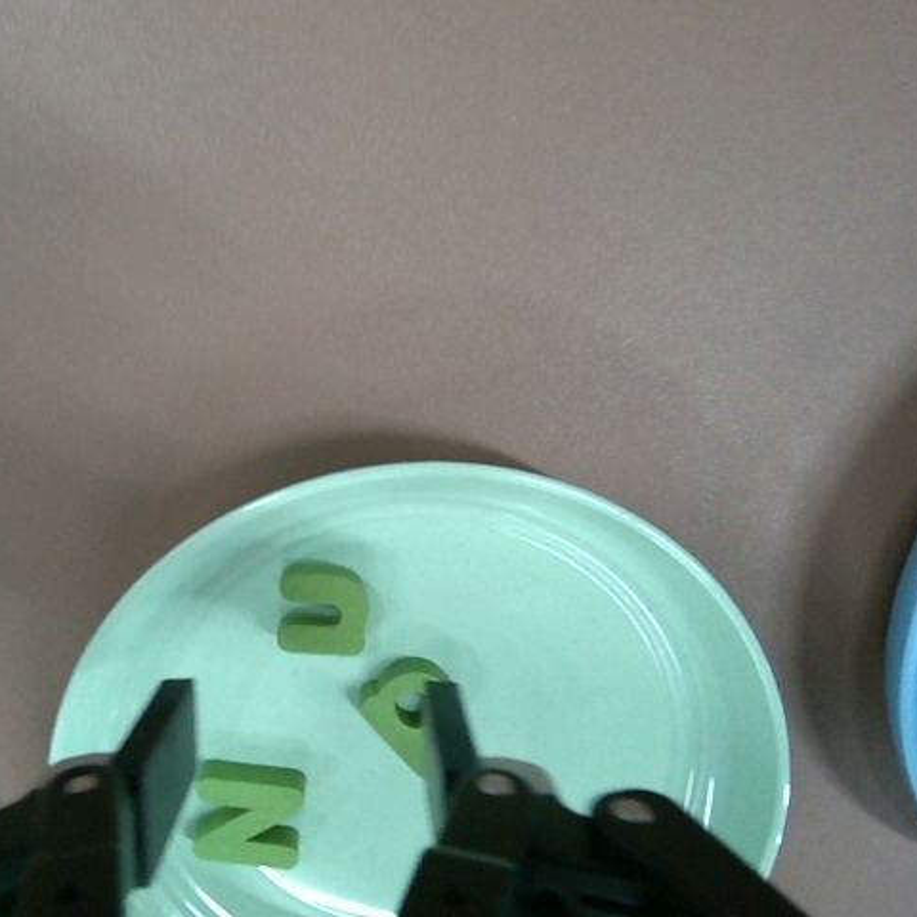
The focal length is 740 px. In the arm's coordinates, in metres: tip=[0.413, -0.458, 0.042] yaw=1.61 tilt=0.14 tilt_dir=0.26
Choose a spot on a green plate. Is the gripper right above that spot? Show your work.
Green plate: pixel (604, 660)
Where the gripper would land: (311, 661)
Error right in the image ≈ 0.084 m
Error up in the image ≈ -0.005 m
Image right, in the arm's axes = (cos(yaw), sin(yaw)) = (cos(1.61), sin(1.61)) = (-0.039, 0.999)
Image up, in the arm's axes = (-sin(yaw), cos(yaw)) = (-0.999, -0.039)
Move = error right × image right + error up × image up = 0.084 × (-0.039, 0.999) + (-0.005) × (-0.999, -0.039) = (0.002, 0.084) m
Goal = tip + move = (0.413, -0.458) + (0.002, 0.084) = (0.415, -0.374) m
Length of the move = √(0.002² + 0.084²) = 0.084 m
Lined up (within 0.02 m)? 0.084 ≥ 0.02, so no
